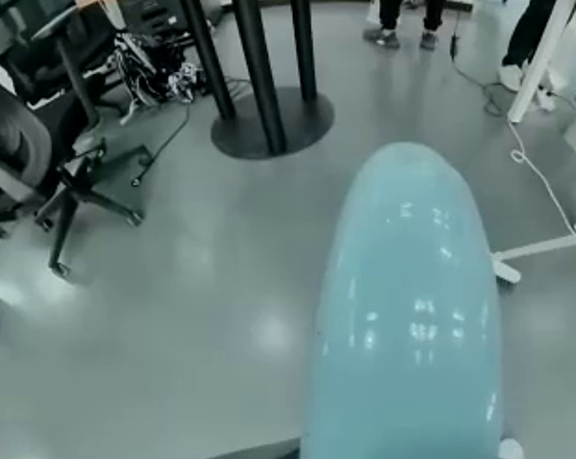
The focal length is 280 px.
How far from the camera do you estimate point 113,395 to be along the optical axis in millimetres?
798

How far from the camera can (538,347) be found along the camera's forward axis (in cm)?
58.9

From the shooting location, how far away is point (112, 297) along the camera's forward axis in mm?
1016

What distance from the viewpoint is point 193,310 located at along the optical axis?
0.91 m

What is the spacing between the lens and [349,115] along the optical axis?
4.426ft

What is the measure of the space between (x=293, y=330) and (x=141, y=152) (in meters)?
1.13

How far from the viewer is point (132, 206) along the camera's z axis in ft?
4.17

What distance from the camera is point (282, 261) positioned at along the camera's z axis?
3.095 ft

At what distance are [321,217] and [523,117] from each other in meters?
1.33

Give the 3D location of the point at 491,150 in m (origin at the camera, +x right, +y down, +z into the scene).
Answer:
(0.903, -0.418, 1.096)

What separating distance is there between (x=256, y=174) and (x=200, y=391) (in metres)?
0.84

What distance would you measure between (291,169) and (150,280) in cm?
68.7

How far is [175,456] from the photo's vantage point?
0.65 m

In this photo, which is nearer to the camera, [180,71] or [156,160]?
[156,160]

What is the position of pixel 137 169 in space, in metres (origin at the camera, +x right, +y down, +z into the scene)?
(-0.747, -0.318, 1.416)

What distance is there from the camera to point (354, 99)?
1.44 meters

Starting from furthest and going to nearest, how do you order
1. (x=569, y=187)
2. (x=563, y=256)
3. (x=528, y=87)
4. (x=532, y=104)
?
1. (x=532, y=104)
2. (x=528, y=87)
3. (x=569, y=187)
4. (x=563, y=256)

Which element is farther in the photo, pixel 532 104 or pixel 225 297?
pixel 532 104

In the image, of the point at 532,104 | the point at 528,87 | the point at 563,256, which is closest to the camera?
the point at 563,256

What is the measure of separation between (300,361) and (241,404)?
213mm

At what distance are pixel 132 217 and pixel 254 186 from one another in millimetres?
508

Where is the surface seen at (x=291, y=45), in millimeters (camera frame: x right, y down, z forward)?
(-25, -1310, 1939)

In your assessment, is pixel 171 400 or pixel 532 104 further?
pixel 532 104
